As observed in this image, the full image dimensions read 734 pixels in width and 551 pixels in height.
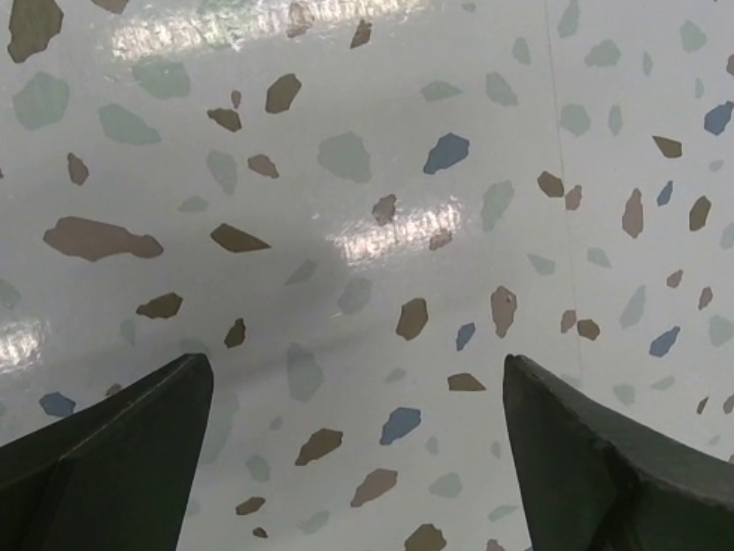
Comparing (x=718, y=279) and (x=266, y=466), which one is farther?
(x=718, y=279)

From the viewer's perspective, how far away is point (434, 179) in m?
0.204

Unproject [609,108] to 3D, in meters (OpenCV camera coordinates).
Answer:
(0.096, -0.066, 0.224)

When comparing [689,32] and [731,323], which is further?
[731,323]

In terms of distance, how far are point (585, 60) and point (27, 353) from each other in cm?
21.3

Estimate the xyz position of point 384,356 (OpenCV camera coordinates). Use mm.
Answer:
(6, 29, 213)

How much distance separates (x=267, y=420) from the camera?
0.203m

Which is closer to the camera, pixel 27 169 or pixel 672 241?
pixel 27 169

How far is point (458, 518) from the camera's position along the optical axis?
0.797 ft

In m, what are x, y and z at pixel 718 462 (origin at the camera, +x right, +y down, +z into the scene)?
(0.050, 0.027, 0.080)

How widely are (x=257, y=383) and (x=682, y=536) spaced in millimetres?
155

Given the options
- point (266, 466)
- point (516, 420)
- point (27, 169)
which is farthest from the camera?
point (266, 466)

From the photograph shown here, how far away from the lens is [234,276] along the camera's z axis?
18.7cm

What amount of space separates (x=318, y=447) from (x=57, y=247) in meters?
0.109

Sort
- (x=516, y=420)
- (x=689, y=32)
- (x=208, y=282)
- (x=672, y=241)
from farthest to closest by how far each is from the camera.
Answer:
(x=672, y=241), (x=689, y=32), (x=208, y=282), (x=516, y=420)

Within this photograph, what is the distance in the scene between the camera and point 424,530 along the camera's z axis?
23.8 centimetres

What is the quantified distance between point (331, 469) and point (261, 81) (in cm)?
13.8

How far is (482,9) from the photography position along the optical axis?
0.196 meters

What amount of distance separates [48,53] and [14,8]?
0.041 ft

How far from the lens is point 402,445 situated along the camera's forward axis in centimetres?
22.5

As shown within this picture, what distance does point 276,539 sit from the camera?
214 millimetres

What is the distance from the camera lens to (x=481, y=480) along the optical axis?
243 millimetres

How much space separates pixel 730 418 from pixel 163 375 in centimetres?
29.2
